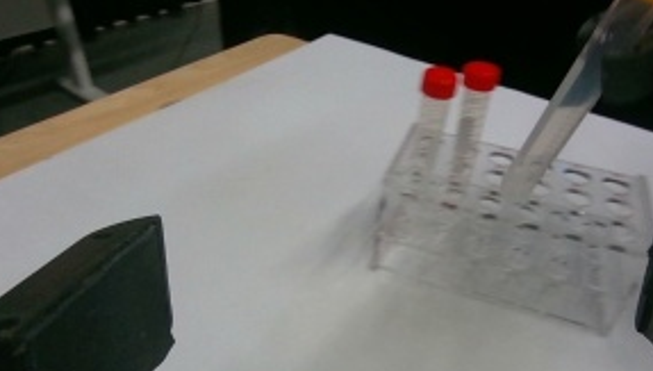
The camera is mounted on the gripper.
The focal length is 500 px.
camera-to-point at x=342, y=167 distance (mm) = 431
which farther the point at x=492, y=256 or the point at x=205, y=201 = point at x=205, y=201
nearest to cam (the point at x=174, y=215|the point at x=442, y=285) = point at x=442, y=285
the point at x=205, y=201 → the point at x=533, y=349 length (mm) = 254
